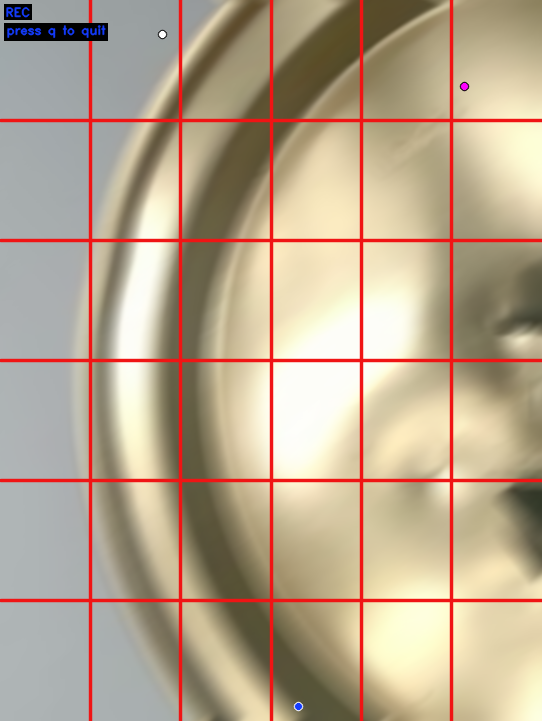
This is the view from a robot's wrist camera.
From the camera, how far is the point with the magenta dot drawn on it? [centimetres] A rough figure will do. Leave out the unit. 13
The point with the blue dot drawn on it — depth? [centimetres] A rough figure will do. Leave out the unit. 15
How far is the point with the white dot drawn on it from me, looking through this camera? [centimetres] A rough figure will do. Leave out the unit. 46
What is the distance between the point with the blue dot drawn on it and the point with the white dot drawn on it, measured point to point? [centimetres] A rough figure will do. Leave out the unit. 39
